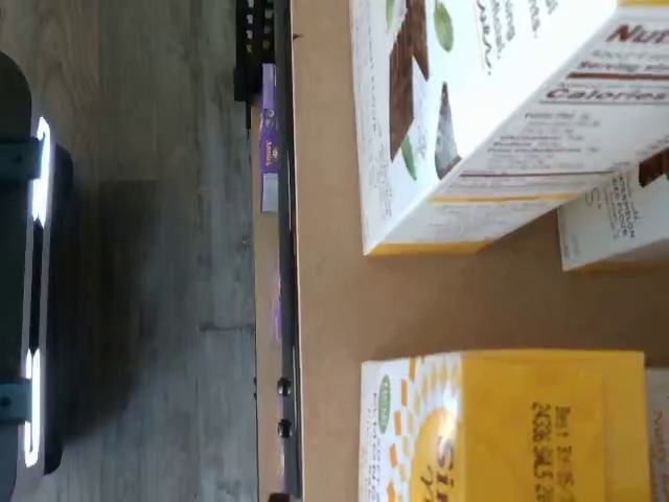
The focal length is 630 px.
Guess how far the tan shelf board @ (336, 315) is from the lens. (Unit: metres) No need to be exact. It's about 0.28 m away.
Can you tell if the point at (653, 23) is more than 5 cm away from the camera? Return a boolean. true
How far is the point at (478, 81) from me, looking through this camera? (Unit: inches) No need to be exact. 6 in from the camera.
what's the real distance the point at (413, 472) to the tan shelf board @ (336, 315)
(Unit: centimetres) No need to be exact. About 11 cm, straight-line.
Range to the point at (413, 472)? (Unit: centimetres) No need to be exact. 17 cm or so.
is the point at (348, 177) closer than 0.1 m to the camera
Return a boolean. false
